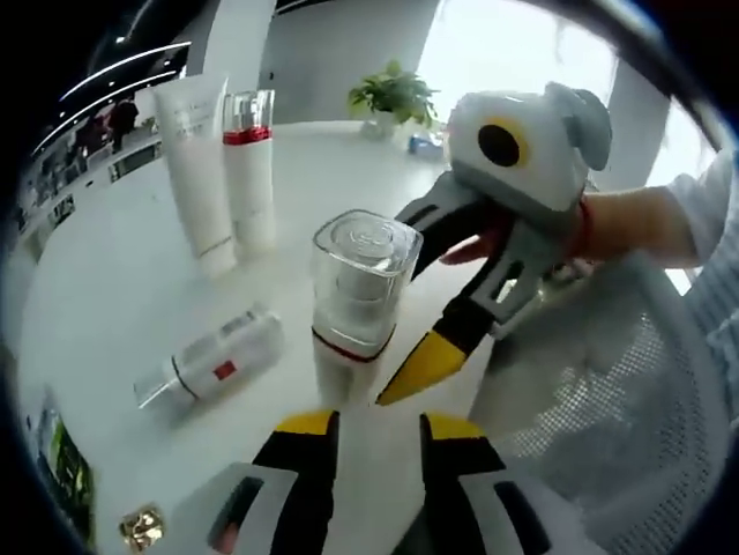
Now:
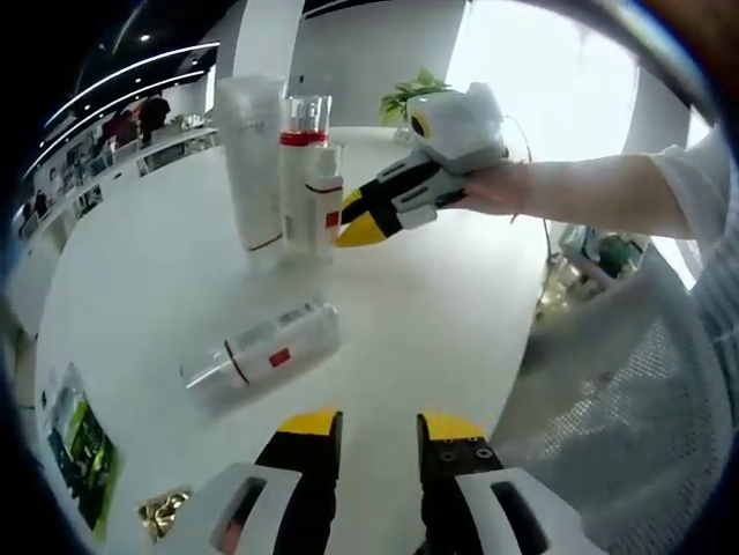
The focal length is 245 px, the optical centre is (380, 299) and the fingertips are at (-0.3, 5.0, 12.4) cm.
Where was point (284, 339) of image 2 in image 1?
[227, 351]
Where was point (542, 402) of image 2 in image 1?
[523, 397]
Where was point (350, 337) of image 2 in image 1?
[292, 344]
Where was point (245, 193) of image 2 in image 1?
[188, 199]
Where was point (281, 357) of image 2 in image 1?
[226, 370]
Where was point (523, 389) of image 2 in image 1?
[499, 383]
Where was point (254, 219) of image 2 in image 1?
[199, 224]
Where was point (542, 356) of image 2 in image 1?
[516, 347]
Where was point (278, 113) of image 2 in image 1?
[218, 113]
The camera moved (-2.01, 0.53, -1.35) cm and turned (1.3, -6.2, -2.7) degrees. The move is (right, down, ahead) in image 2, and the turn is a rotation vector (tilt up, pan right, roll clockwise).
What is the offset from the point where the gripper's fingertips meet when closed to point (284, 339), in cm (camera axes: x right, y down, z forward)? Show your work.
Same point in image 1: (227, 351)
Lens distortion: too large to triangulate
Estimated depth ~ 15.1 cm
Right of the camera ~ -6.3 cm
Down from the camera ~ 2.6 cm
From the fingertips = (right, down, depth) - fingertips = (-6.3, 2.6, 15.1) - (-0.3, 5.0, 12.4) = (-6.0, -2.4, 2.7) cm
Would the fingertips close on that exact spot? no
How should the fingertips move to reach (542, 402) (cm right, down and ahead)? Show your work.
Same point in image 1: (523, 397)
Lens distortion: too large to triangulate
Estimated depth ~ 15.8 cm
Right of the camera ~ 13.5 cm
Down from the camera ~ 8.6 cm
From the fingertips = (right, down, depth) - fingertips = (13.5, 8.6, 15.8) - (-0.3, 5.0, 12.4) = (13.8, 3.6, 3.4) cm
Would the fingertips close on that exact spot? no
